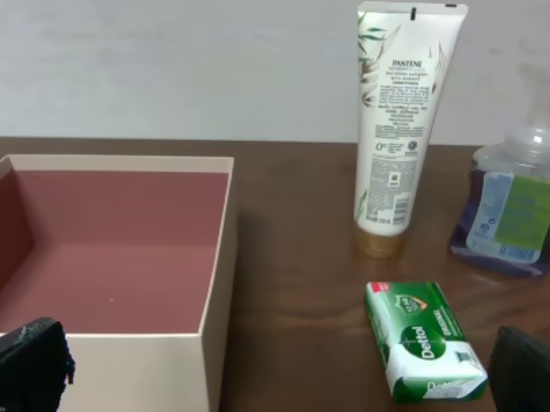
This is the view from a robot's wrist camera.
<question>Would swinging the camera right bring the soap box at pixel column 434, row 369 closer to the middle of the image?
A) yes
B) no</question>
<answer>A) yes</answer>
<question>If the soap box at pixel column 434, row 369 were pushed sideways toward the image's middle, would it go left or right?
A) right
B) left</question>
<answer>B) left</answer>
